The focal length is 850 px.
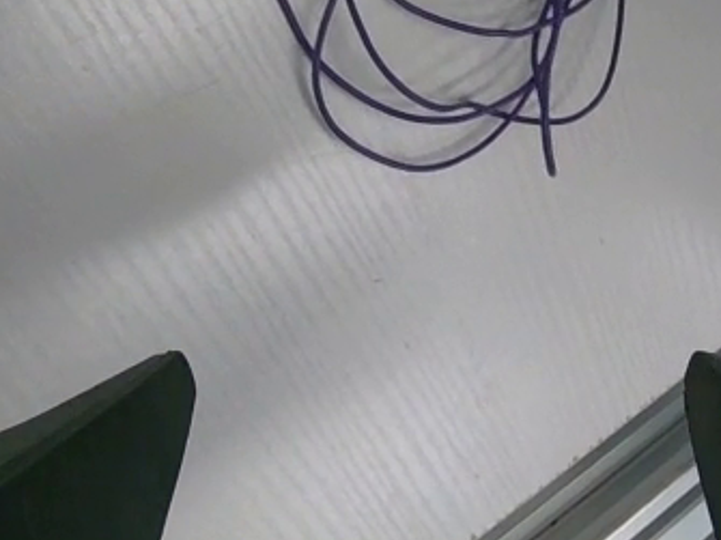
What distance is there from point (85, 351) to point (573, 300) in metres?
0.15

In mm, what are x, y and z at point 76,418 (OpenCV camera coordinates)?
(-37, 19, 113)

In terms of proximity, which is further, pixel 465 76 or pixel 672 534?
pixel 672 534

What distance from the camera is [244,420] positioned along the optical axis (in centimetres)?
23.4

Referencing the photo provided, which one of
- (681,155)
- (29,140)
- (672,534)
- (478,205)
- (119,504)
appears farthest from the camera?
(672,534)

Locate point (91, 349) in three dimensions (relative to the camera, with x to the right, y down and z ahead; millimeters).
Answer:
(-65, 19, 211)

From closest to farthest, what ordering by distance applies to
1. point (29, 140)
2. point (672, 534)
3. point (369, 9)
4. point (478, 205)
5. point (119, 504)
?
point (119, 504) < point (29, 140) < point (369, 9) < point (478, 205) < point (672, 534)

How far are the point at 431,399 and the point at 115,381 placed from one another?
141 millimetres

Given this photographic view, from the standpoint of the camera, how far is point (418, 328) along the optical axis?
0.25 m

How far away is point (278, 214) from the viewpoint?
0.724 feet

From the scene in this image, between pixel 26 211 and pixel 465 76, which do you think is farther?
pixel 465 76

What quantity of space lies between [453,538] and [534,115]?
14.0 centimetres

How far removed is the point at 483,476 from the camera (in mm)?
275

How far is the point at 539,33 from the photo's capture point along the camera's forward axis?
9.31 inches

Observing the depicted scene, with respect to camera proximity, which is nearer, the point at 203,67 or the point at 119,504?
the point at 119,504

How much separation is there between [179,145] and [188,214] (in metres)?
0.02

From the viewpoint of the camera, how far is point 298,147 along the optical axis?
21.8 cm

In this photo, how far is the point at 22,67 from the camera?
0.618ft

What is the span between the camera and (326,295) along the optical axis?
9.16 inches

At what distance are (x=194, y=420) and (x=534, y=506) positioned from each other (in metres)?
0.13

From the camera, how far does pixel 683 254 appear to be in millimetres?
284

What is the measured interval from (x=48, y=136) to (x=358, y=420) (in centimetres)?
11.4

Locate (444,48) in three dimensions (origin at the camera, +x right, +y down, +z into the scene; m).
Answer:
(0.023, -0.059, 0.226)
